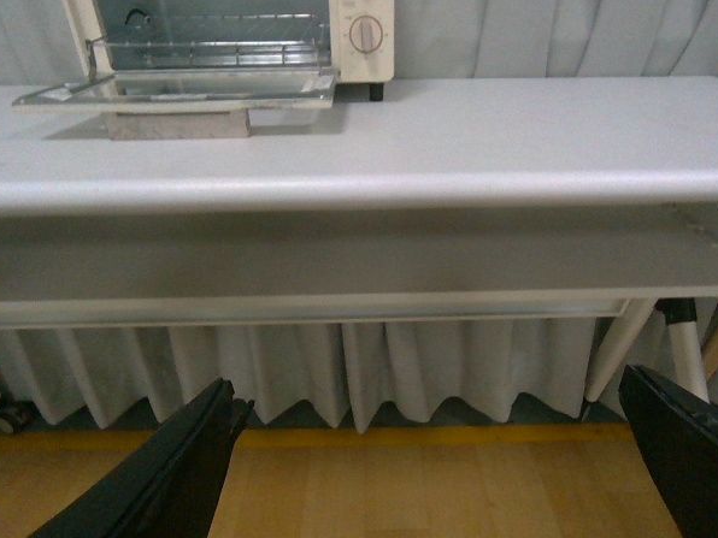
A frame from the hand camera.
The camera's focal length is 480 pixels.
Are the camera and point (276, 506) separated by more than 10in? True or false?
true
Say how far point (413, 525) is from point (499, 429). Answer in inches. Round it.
The distance is about 10in.
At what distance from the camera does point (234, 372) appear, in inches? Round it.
The depth is 37in.
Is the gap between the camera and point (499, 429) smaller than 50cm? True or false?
false
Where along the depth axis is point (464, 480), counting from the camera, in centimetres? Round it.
Close to 87cm.
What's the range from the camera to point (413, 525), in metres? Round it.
That's 0.83m.
